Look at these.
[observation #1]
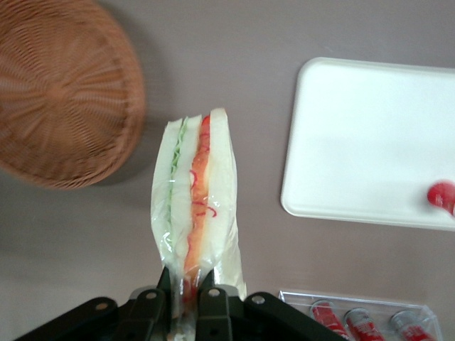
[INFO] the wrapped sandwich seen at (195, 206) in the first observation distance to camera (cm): 13.8
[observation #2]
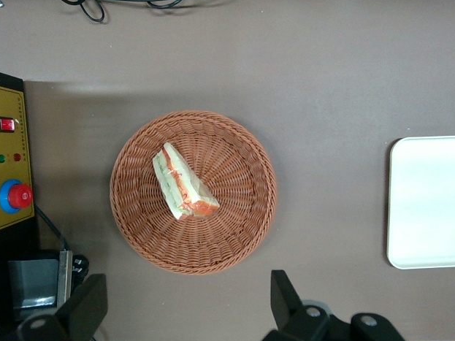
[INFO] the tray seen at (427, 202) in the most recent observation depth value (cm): 55.8
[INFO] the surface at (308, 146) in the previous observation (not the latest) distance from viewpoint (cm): 47.0
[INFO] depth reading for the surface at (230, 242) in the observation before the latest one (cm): 14.0
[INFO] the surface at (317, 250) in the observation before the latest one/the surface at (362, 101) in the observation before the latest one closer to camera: surface at (362, 101) in the observation before the latest one
